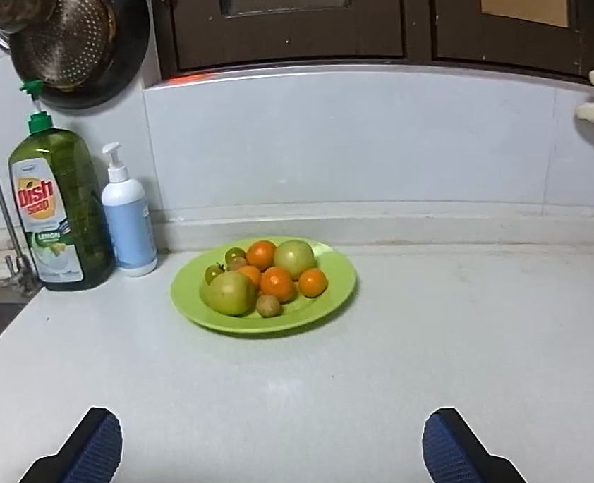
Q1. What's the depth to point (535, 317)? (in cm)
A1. approx. 44.2cm

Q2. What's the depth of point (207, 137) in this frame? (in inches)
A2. approx. 23.0in

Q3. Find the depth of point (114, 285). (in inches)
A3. approx. 22.0in

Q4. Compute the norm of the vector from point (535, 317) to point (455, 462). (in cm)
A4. approx. 42.1cm

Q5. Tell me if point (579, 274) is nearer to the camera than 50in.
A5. yes

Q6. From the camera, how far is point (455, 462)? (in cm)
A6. approx. 9.4cm

